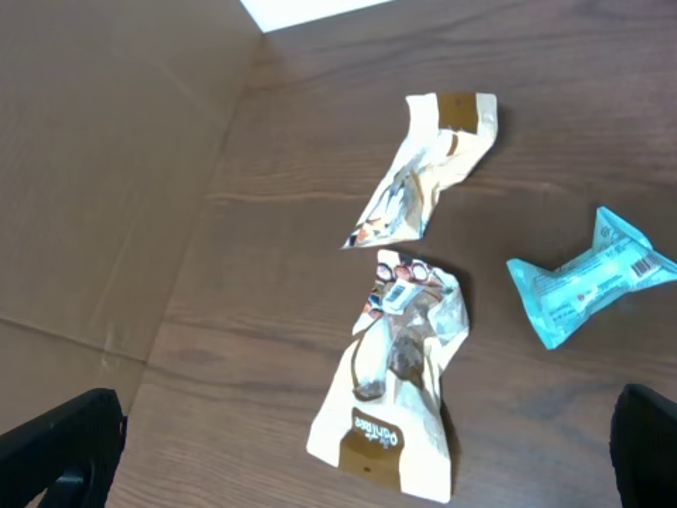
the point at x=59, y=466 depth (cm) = 7.8
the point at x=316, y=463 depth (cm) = 46.5
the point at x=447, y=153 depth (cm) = 49.2
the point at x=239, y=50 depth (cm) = 77.6
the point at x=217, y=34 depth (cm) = 73.3
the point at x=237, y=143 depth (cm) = 73.2
